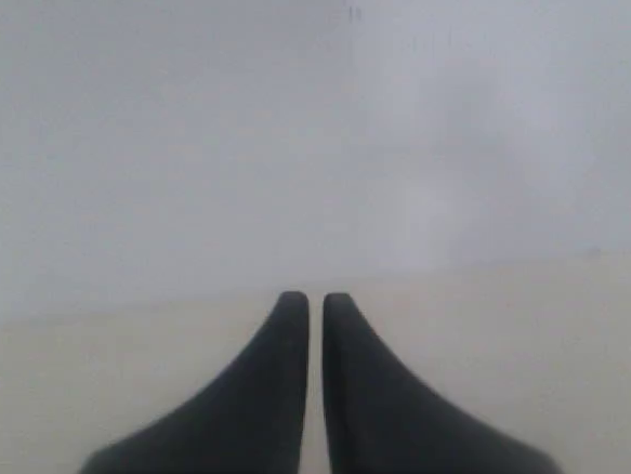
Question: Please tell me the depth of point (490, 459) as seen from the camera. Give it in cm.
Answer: 6 centimeters

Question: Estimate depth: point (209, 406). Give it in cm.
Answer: 7 centimeters

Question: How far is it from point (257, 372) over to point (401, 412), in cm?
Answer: 2 centimeters

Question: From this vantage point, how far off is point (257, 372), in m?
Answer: 0.08 meters

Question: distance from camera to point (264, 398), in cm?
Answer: 7 centimeters

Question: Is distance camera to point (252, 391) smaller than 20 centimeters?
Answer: yes

